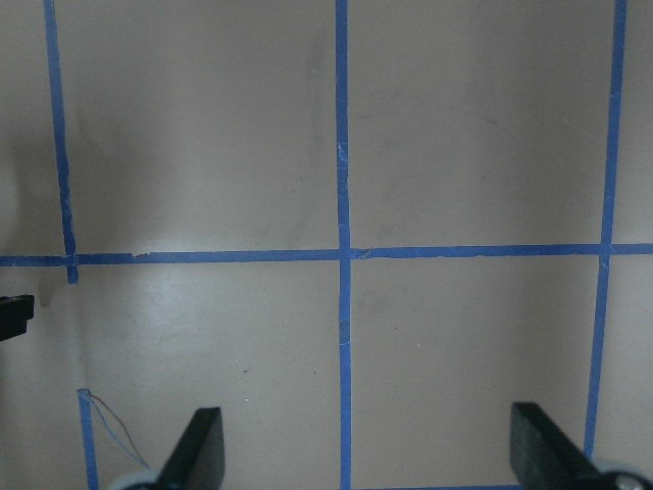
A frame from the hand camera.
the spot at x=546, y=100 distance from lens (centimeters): 41.0
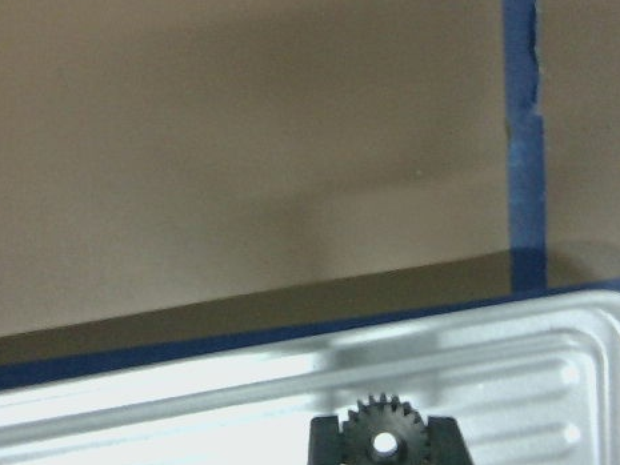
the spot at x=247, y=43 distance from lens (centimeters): 15.0
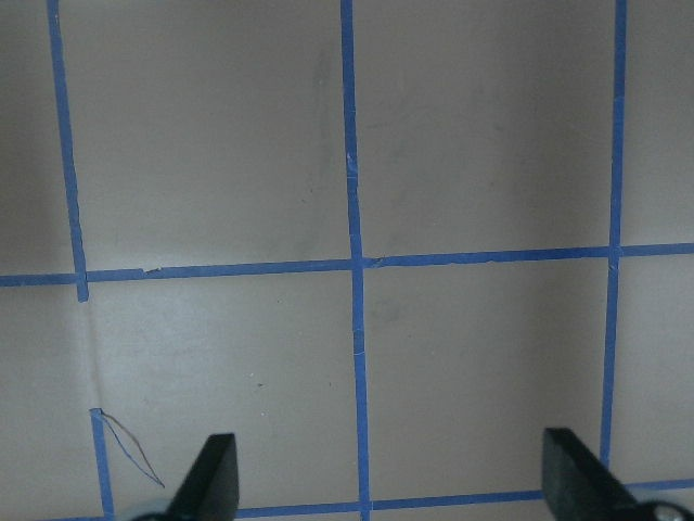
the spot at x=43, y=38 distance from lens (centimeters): 41.7
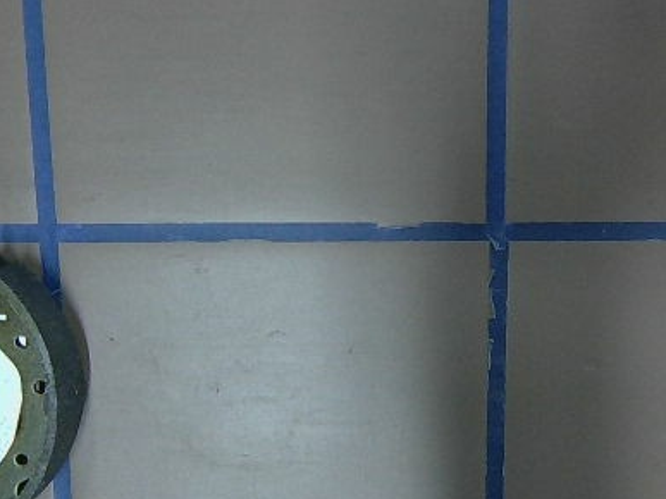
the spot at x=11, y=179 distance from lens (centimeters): 43.4
